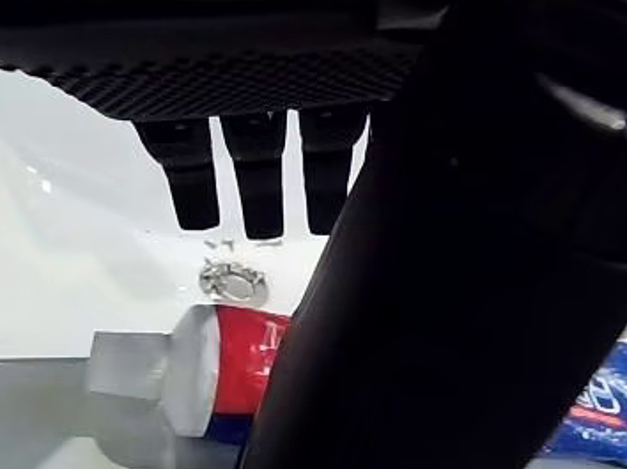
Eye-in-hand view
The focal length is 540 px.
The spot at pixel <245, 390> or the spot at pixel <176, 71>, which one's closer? spot at pixel <176, 71>
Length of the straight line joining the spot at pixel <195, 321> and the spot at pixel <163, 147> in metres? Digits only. 0.051
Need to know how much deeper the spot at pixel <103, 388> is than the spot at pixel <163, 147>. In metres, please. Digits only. 0.026
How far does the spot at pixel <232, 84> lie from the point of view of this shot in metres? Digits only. 0.069
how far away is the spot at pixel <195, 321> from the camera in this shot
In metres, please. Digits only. 0.144
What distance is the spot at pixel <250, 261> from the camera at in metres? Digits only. 0.457
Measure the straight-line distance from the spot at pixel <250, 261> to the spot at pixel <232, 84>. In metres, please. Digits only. 0.392
